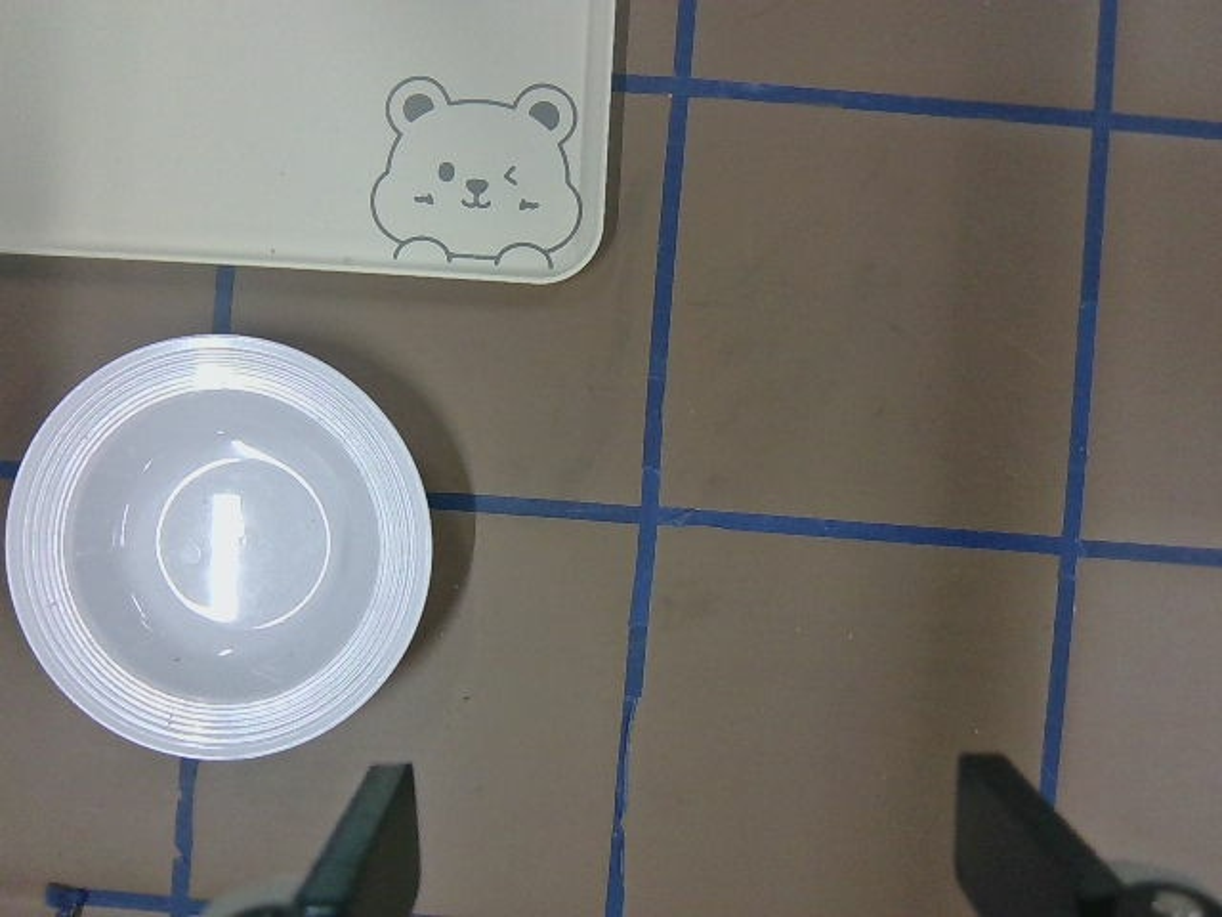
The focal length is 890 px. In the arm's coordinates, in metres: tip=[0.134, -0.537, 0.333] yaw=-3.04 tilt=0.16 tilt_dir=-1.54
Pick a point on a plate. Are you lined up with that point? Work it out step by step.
Plate: at (37, 556)
Where the gripper would land: (634, 590)
Error right in the image: about -0.314 m
Error up in the image: about 0.028 m
Image right, in the arm's axes = (cos(yaw), sin(yaw)) = (cos(-3.04), sin(-3.04)) = (-0.995, -0.101)
Image up, in the arm's axes = (-sin(yaw), cos(yaw)) = (0.101, -0.995)
Move = error right * image right + error up * image up = -0.314 * (-0.995, -0.101) + 0.028 * (0.101, -0.995) = (0.315, 0.004) m
Goal = tip + move = (0.134, -0.537) + (0.315, 0.004) = (0.449, -0.533) m
Length of the move = sqrt(0.315^2 + 0.004^2) = 0.315 m
Lined up (within 0.02 m)? 0.315 >= 0.02, so no
